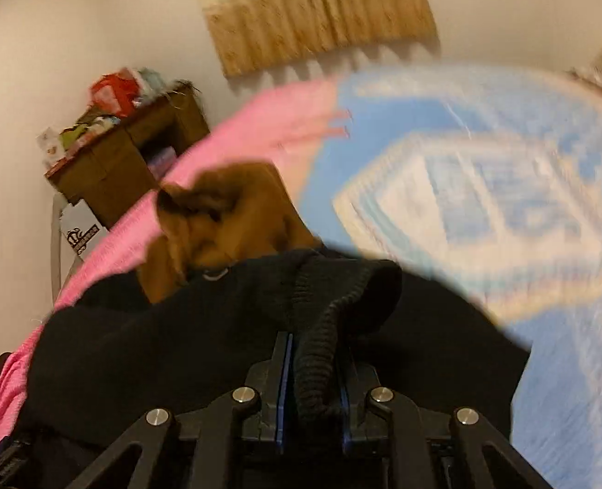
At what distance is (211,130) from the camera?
205.1cm

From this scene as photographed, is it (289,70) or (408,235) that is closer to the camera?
(408,235)

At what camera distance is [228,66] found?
1630 millimetres

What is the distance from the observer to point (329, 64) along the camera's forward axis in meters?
1.551

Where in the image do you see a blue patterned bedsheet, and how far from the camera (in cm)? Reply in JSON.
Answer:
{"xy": [514, 207], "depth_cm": 21.6}

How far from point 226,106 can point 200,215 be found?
1912 mm

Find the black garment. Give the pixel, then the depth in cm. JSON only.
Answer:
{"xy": [315, 355], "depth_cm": 8.3}

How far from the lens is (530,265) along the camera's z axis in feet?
0.551

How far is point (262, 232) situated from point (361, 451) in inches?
7.43

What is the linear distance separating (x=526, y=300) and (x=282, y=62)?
1.935 metres

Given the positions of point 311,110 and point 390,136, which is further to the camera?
point 311,110

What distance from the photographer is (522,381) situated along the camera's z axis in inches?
4.57

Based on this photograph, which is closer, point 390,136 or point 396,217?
point 396,217

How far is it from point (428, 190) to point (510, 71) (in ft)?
2.897

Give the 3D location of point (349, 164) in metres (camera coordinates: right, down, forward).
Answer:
(0.065, -0.109, 0.367)

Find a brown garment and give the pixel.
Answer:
(232, 221)

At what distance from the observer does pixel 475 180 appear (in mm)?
262

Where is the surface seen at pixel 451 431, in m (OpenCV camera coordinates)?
(0.040, 0.050, 0.056)

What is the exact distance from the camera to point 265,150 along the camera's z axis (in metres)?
0.500

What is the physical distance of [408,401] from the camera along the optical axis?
6.6 cm
